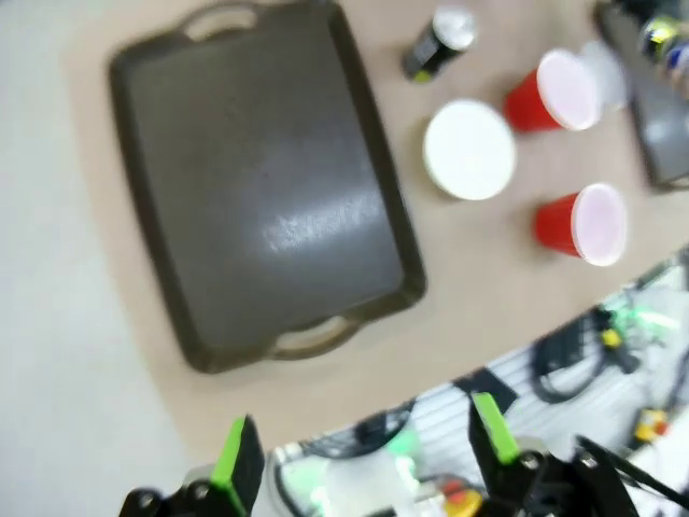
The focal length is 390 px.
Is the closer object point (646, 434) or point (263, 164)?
point (263, 164)

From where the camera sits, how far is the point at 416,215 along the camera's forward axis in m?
0.46

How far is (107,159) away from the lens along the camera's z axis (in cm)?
37.1

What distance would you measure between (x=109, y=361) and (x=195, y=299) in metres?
0.13

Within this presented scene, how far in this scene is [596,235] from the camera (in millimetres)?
371

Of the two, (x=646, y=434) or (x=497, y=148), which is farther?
(x=646, y=434)

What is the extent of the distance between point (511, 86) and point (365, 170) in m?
0.25

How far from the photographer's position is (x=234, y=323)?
425 millimetres

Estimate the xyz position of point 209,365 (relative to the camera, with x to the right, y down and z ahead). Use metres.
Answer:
(-0.141, 0.110, 0.409)

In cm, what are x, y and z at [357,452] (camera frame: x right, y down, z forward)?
(3.9, 32.7, 63.4)

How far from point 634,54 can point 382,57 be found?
1.596ft

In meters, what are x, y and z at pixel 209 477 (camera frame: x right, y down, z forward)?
(-0.038, 0.063, 0.101)

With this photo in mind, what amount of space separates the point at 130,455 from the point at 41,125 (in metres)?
0.42

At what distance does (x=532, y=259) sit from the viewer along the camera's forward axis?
1.606ft

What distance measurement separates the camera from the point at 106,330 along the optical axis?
0.39 metres

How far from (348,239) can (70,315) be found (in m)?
0.34

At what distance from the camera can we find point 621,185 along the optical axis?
20.01 inches

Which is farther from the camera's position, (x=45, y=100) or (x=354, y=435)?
(x=354, y=435)

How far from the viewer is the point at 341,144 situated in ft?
1.42

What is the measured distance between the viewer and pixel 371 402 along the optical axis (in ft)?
1.56

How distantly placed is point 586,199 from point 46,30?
673 mm
